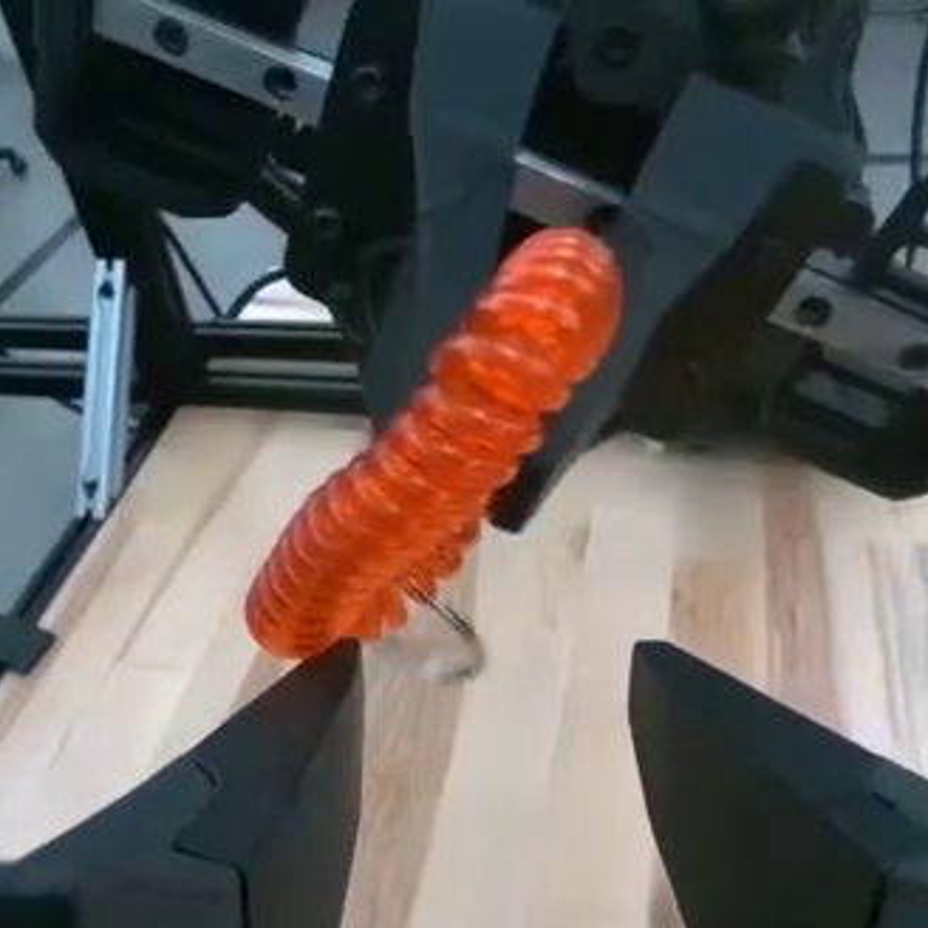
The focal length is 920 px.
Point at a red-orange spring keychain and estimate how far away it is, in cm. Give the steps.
Pixel: (380, 536)
Endpoints: (281, 655), (611, 256)
Span in the image = √((611 - 281)² + (655 - 256)²) = 518 px
True span ≈ 5.5 cm
Depth = focal length · true span / span in the image = 920 · 5.5 / 518 = 9.8 cm
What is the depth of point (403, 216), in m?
0.15
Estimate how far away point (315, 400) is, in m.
0.59
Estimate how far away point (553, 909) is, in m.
0.35
